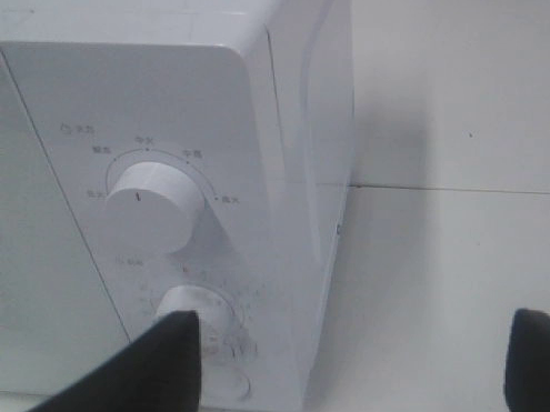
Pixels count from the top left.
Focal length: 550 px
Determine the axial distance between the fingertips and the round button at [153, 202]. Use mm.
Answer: 109 mm along the approach axis.
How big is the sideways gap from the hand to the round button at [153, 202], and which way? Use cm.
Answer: My estimate is 7.8 cm left.
